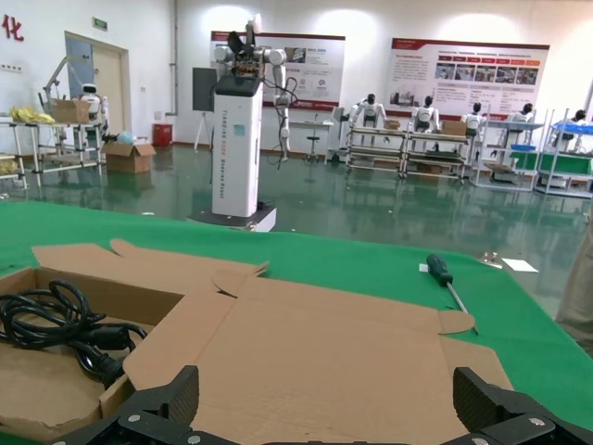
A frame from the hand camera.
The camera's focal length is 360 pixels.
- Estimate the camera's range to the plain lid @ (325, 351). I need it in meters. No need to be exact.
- Depth: 0.38m.
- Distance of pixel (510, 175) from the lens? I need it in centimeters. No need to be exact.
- 573cm.
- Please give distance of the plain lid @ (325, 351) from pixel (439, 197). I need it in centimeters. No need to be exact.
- Around 489cm.
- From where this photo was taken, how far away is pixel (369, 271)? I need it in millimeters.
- Looks like 674mm.
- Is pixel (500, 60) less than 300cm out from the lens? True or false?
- False
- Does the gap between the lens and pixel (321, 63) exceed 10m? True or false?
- False
